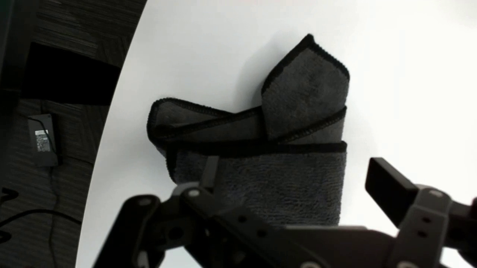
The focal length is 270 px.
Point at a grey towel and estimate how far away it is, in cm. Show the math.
Pixel: (278, 147)
Edges: (147, 124), (342, 132)
Size in pixels = sqrt((342 - 147)^2 + (132 - 124)^2) = 195 px
True size ≈ 14.5 cm
Distance from the camera = focal length * true size / size in pixels = 270 * 14.5 / 195 = 20.1 cm
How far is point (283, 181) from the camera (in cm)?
18.5
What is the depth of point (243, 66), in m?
0.23
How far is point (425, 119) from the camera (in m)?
0.22
